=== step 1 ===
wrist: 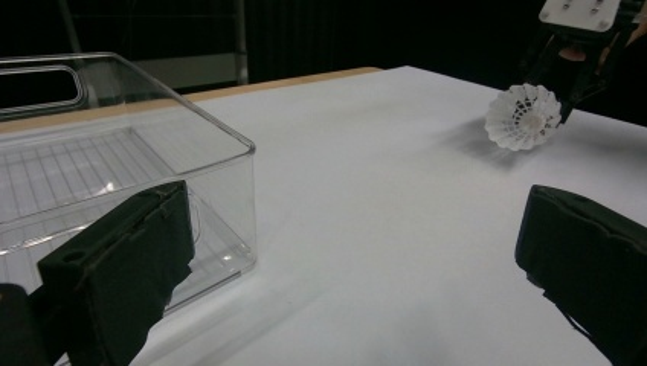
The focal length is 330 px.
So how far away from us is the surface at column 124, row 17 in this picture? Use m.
About 1.277 m.

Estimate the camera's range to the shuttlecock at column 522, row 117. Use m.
Estimated at 0.337 m.

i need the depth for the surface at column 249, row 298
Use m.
I'd estimate 0.182 m.

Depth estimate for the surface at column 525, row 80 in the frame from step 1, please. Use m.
Approximately 0.364 m.

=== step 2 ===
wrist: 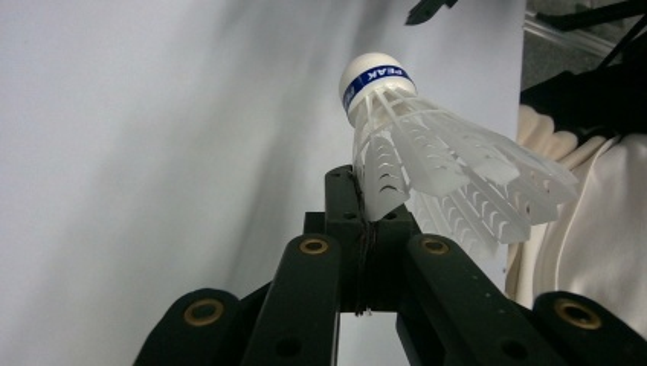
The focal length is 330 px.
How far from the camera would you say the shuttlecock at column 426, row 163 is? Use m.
I'd estimate 0.086 m.

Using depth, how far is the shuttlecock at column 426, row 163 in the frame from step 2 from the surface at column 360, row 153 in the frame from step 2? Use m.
~0.026 m

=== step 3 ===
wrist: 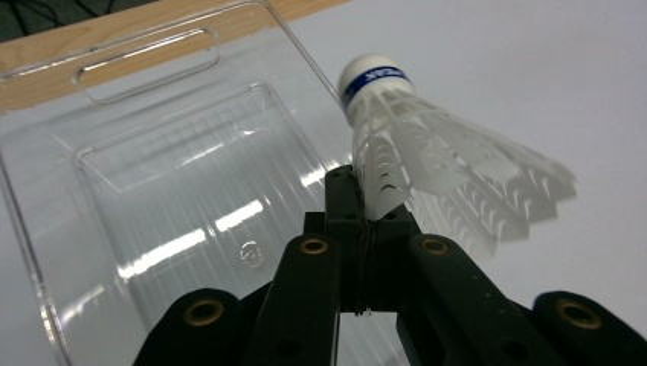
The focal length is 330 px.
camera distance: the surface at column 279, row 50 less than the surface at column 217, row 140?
Nope.

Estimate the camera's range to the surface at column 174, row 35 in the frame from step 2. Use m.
Around 0.216 m.

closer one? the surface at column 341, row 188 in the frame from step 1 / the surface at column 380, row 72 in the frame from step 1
The surface at column 341, row 188 in the frame from step 1, it seems.

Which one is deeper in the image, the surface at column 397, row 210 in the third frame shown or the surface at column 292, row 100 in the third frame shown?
the surface at column 292, row 100 in the third frame shown

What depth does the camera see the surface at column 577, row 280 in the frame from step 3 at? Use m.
0.237 m, roughly.

